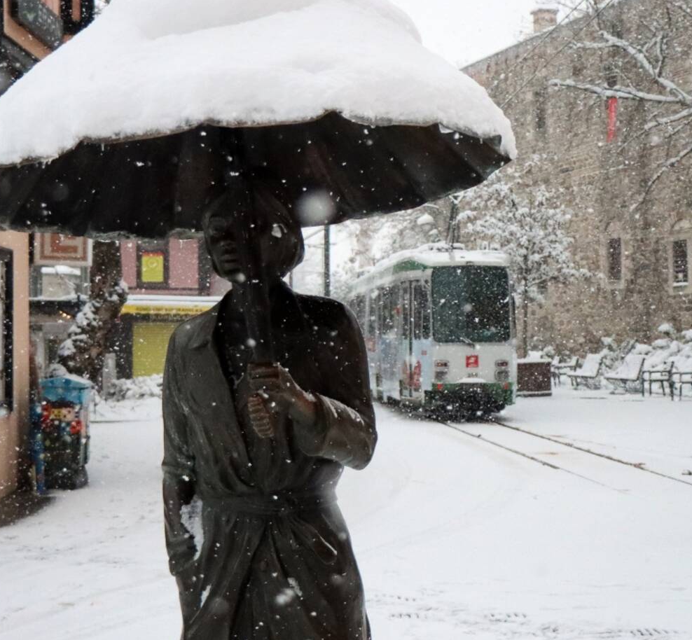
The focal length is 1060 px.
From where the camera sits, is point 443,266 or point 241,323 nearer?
point 241,323

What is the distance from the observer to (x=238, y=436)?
289 centimetres

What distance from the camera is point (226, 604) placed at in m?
2.90

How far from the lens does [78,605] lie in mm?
7133

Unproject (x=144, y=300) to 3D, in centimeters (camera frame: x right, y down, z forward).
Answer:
(-746, -74, 3917)

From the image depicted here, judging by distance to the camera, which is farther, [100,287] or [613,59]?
[613,59]

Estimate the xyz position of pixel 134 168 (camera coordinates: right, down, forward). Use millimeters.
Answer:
(-712, -510, 3556)

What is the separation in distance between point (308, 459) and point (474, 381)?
19676mm

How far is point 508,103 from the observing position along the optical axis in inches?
1774

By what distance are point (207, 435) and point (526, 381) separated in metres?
28.9

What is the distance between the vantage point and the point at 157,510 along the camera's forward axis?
436 inches

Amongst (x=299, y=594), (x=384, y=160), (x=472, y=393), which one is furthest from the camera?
(x=472, y=393)

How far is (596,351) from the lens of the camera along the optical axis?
39728 mm

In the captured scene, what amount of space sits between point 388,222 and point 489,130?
54.6 meters

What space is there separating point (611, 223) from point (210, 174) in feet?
122

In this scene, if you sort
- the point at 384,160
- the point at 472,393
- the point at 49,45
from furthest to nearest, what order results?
the point at 472,393, the point at 49,45, the point at 384,160

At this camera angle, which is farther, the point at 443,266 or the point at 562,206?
the point at 562,206

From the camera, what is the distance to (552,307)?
42.6 m

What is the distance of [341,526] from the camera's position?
3.04m

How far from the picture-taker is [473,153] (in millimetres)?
3233

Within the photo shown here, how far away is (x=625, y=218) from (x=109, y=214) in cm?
3638

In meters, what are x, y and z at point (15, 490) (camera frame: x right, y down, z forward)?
(-3.83, 1.98, 12.21)

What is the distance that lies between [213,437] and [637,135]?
79.8 ft
